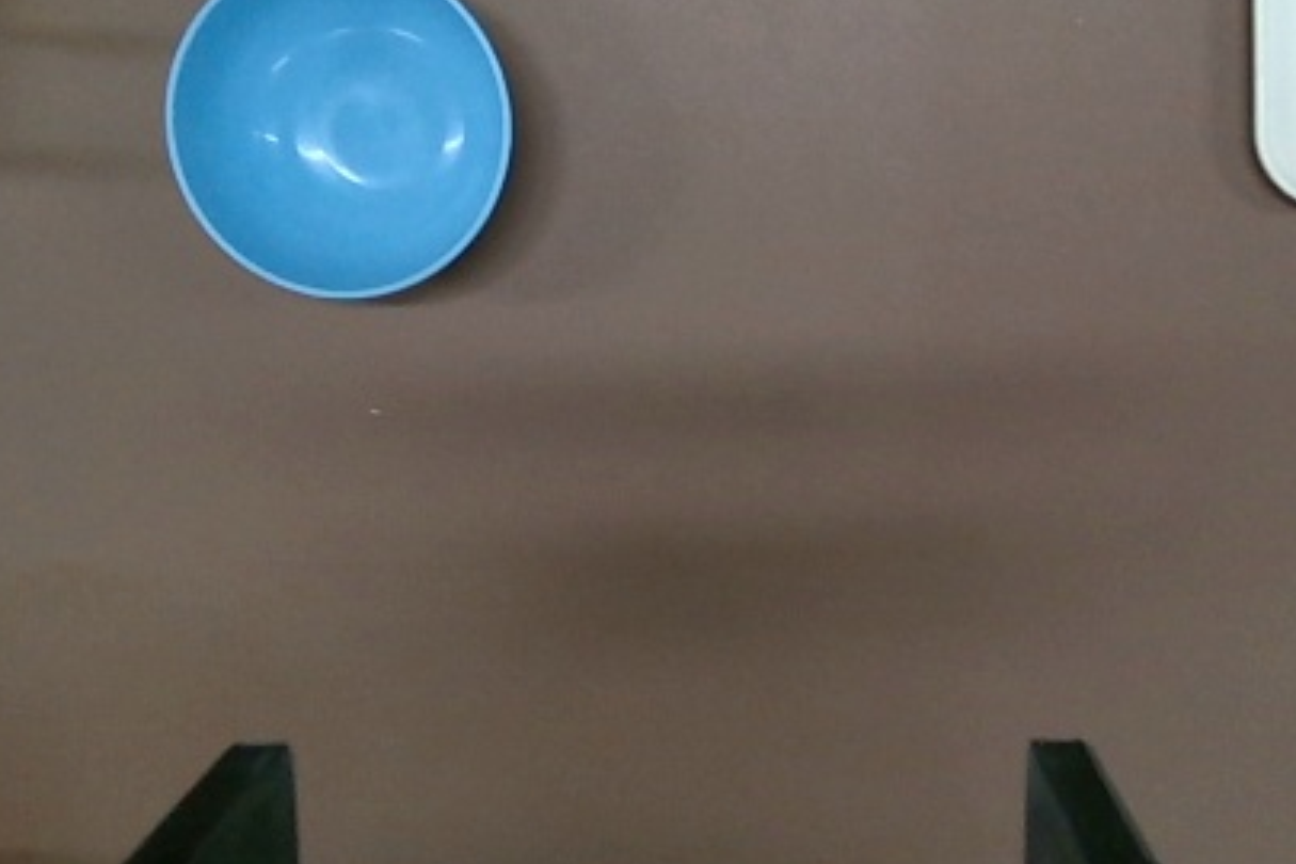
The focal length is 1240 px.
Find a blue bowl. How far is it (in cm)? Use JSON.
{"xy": [337, 110], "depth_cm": 51.3}
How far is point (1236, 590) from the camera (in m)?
0.54
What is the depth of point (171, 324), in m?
0.54
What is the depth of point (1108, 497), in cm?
54.0
